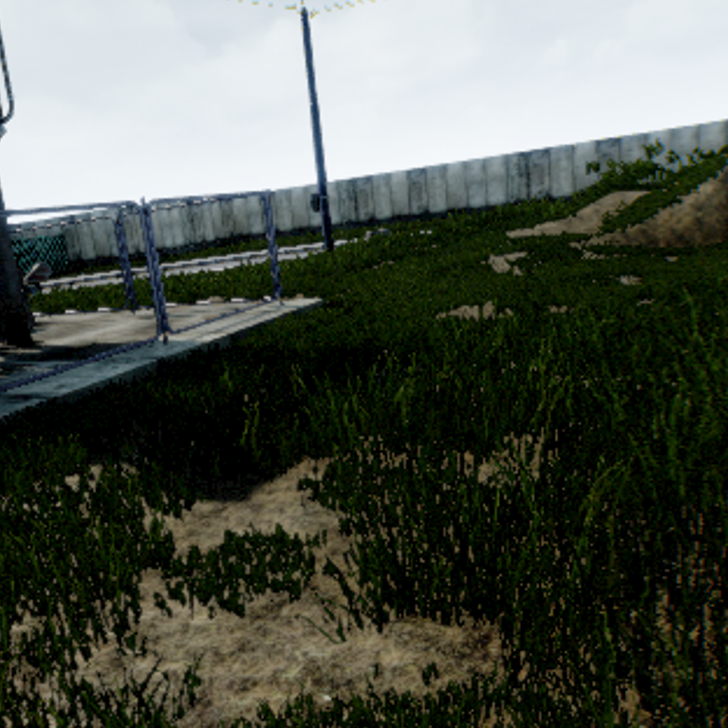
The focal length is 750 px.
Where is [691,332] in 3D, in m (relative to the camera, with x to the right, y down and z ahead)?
(3.14, -0.28, 7.96)

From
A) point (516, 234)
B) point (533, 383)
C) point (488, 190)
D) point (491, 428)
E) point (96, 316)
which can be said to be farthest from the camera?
point (488, 190)

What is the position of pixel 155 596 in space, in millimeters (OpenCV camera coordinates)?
(-1086, 1206, 3695)

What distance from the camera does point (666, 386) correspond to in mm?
5575

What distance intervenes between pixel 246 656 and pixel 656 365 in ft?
14.9

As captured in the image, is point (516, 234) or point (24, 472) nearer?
point (24, 472)

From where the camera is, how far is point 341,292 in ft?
51.7

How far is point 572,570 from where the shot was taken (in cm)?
325

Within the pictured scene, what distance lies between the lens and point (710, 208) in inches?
660

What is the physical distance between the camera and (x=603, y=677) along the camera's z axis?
2876mm

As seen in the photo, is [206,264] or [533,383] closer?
[533,383]

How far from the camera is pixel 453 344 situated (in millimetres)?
8615

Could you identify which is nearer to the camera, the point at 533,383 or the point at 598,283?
the point at 533,383

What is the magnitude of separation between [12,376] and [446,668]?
8662mm

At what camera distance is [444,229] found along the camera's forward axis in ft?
68.1

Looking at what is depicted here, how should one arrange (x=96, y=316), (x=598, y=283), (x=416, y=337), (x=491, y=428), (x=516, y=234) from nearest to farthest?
(x=491, y=428), (x=416, y=337), (x=598, y=283), (x=96, y=316), (x=516, y=234)

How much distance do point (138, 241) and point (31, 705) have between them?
148ft

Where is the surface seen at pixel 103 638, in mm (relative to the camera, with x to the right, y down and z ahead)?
(-1246, 1316, 3369)

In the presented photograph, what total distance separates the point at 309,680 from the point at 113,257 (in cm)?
4458

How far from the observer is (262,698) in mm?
2942

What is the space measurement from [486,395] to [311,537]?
2296 millimetres

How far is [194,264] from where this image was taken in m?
36.2

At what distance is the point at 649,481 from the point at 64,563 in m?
3.10
